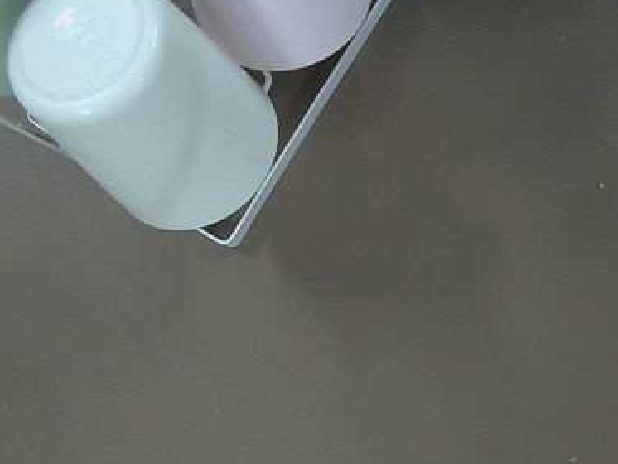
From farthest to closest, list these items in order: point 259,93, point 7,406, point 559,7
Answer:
point 7,406 → point 559,7 → point 259,93

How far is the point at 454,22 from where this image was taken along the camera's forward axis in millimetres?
396

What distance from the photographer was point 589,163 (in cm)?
37.2

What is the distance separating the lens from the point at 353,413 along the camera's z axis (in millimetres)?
377

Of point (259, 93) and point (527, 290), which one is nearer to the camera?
point (259, 93)

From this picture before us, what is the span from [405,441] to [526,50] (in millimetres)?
205

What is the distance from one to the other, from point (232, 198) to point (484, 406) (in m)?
0.16

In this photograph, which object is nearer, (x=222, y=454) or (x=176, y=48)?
(x=176, y=48)

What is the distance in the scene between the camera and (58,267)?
16.49 inches

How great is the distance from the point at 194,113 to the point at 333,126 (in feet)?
0.47

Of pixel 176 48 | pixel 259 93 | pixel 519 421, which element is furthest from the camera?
pixel 519 421

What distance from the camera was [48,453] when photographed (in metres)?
0.41

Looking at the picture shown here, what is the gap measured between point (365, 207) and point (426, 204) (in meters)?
0.03

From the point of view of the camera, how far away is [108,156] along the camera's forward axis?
0.27 meters

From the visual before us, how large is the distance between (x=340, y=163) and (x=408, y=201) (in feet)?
0.13

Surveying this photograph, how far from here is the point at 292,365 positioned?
38.7 cm

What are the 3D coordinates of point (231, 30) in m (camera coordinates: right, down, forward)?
(-0.029, -0.077, 0.304)

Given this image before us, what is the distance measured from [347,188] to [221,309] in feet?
0.29

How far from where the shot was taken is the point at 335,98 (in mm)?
403

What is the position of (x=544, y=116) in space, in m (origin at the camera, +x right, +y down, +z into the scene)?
(0.117, -0.057, 0.380)

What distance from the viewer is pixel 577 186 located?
37.1 centimetres

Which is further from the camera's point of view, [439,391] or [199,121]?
[439,391]

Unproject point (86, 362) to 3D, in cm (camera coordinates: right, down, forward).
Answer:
(-11.5, 6.8, 40.8)
